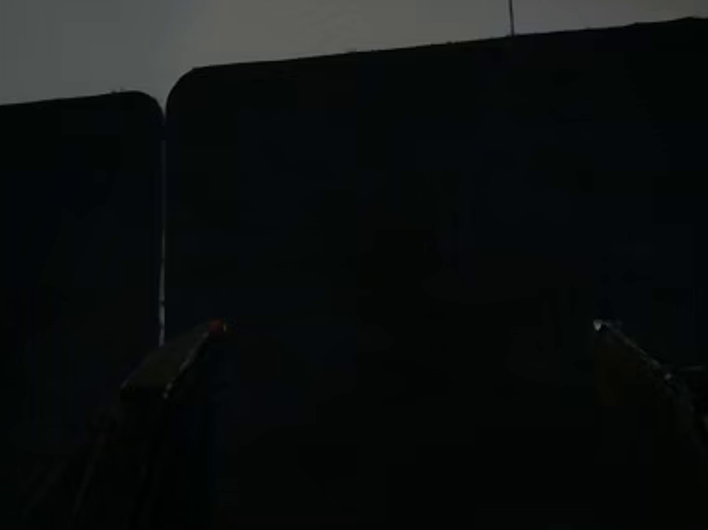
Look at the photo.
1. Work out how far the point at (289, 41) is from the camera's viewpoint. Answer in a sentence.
The z-distance from the camera to the point at (289, 41) is 76.0 centimetres.
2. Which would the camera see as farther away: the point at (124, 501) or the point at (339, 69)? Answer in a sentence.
Seen from the camera, of the point at (124, 501) and the point at (339, 69) the further one is the point at (339, 69).
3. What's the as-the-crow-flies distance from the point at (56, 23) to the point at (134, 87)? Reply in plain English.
Straight-line distance, the point at (56, 23) to the point at (134, 87): 13.5 centimetres.
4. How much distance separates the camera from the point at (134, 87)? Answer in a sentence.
The distance from the camera to the point at (134, 87) is 78.7 centimetres.
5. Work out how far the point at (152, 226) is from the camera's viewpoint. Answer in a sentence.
In this image, the depth of the point at (152, 226) is roughly 73.7 centimetres.
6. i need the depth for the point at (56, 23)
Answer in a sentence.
Relative to the camera, the point at (56, 23) sits at a depth of 82.5 centimetres.
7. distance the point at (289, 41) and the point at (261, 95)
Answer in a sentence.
From the point at (289, 41) to the point at (261, 95) it is 6.3 centimetres.
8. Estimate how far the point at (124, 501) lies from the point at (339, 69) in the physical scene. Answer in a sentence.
Taking depth into account, the point at (339, 69) and the point at (124, 501) are 71.3 centimetres apart.
